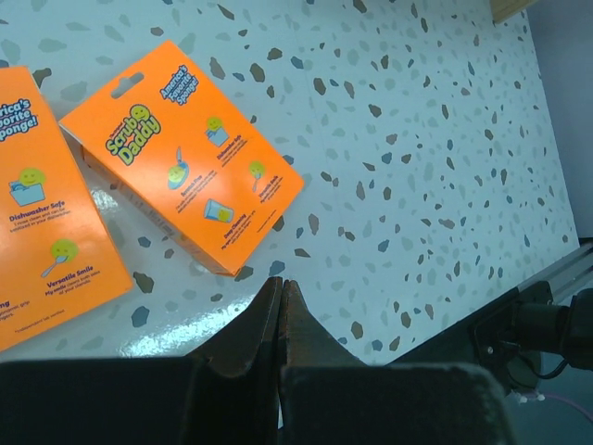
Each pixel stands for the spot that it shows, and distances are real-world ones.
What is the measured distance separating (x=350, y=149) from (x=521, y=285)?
35.4 cm

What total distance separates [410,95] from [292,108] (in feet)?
0.58

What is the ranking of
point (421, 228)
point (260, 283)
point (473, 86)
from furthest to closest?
1. point (473, 86)
2. point (421, 228)
3. point (260, 283)

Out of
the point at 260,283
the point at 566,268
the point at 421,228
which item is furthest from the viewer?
the point at 566,268

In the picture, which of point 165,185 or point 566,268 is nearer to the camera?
point 165,185

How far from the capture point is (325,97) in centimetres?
38.4

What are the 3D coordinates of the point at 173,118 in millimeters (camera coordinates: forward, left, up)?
(258, 92, 77)

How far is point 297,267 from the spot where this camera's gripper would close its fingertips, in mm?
198

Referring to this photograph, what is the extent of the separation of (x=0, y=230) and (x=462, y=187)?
485 millimetres

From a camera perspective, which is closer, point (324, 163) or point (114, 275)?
point (114, 275)

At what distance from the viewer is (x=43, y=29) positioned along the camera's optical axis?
0.849 feet

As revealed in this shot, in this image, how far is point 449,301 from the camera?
17.75 inches

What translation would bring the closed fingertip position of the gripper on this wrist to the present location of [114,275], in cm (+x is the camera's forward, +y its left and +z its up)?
(7.9, 11.1, -0.7)

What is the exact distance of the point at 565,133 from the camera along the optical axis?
64.6 centimetres

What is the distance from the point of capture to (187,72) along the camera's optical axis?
0.27 meters

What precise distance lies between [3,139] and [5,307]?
9.6 centimetres

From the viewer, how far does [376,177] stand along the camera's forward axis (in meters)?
0.41

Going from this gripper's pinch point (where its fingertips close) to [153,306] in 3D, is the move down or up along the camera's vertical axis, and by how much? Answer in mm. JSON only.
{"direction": "down", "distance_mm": 38}

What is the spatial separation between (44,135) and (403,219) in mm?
348

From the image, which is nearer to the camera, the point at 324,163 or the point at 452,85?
the point at 324,163

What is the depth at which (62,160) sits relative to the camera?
8.66 inches

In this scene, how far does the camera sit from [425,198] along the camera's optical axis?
0.45 m

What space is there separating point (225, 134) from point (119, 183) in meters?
0.08

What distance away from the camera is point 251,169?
284mm

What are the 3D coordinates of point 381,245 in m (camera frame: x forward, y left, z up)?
(0.403, -0.088, -0.022)

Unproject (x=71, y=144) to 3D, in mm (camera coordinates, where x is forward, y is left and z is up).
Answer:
(255, 165, 58)

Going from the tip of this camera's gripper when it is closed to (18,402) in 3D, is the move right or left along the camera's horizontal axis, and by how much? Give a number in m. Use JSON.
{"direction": "left", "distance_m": 0.016}
